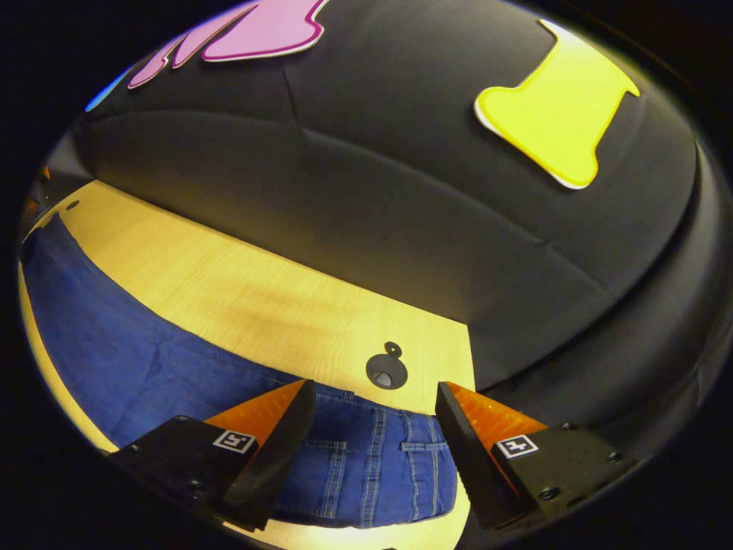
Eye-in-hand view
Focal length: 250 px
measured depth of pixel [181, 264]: 0.301 metres
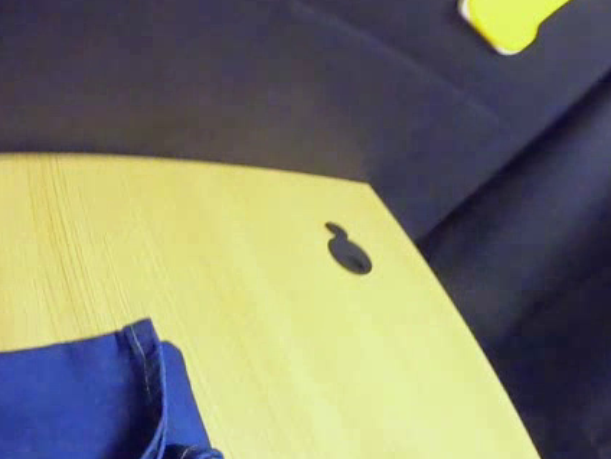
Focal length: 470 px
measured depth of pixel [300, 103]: 0.383 metres
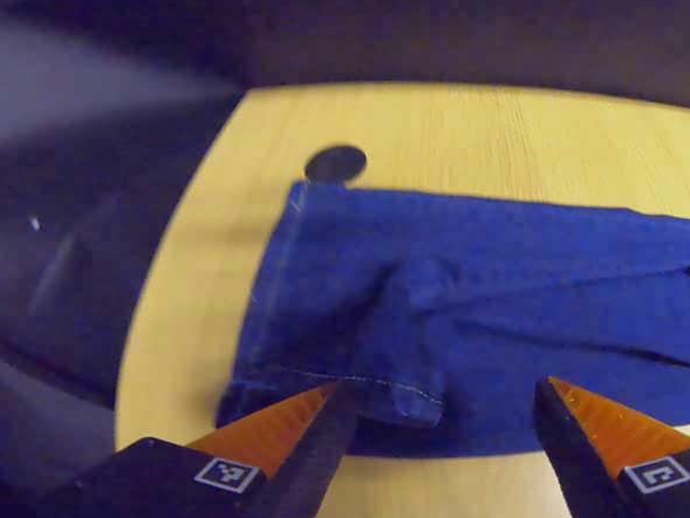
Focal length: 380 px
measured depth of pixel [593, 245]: 0.237 metres
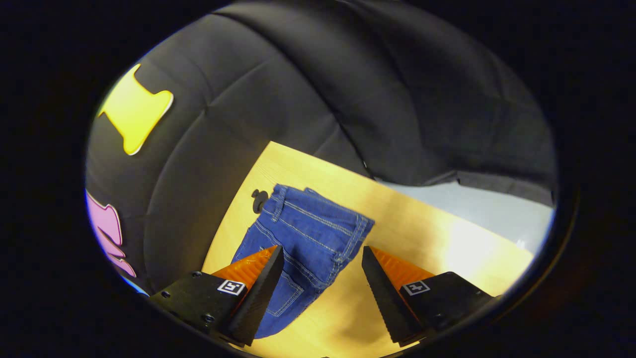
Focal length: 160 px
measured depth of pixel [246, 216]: 0.344 metres
